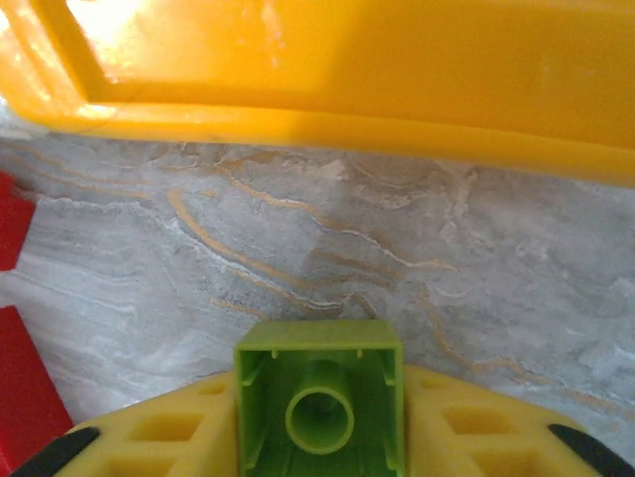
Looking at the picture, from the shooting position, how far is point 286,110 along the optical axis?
61 mm

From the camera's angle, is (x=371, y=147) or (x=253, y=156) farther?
(x=253, y=156)

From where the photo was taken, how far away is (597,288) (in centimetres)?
9.0

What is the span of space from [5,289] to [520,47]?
0.129 m

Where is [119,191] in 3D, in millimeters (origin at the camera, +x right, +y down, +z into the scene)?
(-52, -12, 100)

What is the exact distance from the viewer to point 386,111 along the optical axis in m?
0.059

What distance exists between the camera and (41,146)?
3.99 inches

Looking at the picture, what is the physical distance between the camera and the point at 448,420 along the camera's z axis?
0.228 feet

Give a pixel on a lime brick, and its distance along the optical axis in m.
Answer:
(319, 406), 0.086 m

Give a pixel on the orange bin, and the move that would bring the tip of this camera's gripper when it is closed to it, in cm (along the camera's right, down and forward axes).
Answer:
(299, 109), offset (-0.4, -5.5, -3.3)

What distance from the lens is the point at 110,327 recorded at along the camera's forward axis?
10.1 cm

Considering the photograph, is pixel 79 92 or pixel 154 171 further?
pixel 154 171

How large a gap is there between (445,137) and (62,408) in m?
0.114

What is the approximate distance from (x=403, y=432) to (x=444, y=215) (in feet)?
0.161

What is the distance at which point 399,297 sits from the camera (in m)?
0.094

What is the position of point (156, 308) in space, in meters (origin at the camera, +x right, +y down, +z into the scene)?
(-0.042, 0.018, 0.100)

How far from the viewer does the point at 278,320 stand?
97mm
